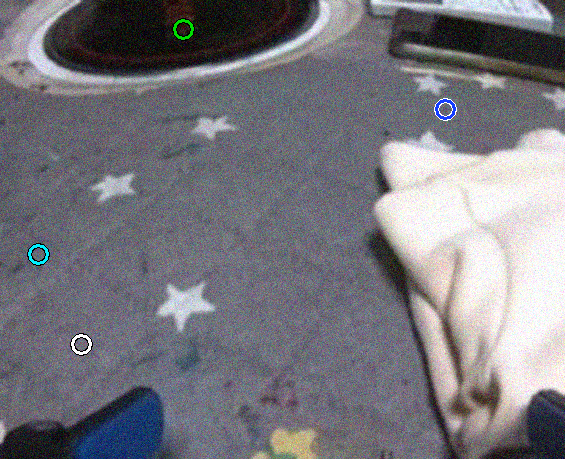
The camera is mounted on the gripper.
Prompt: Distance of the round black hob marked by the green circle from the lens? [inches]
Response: Approximately 16.9 in.

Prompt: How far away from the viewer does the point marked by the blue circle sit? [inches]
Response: That's 12.8 in.

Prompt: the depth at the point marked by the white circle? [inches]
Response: The depth is 8.2 in.

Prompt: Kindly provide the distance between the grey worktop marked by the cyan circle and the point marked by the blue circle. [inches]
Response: approx 9.4 in

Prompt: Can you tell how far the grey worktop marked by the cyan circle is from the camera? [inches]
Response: I'd estimate 9.6 in.

